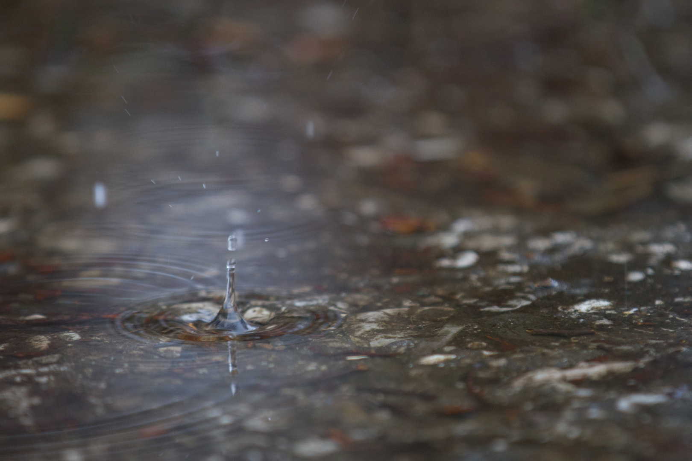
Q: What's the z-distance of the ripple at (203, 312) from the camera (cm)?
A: I'd estimate 29.7 centimeters.
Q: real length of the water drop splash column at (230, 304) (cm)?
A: Somewhere around 2.8 centimeters.
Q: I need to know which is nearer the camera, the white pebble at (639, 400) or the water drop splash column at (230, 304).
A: The white pebble, I think.
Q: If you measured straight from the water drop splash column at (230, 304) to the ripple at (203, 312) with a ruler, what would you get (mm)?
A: ~12 millimeters
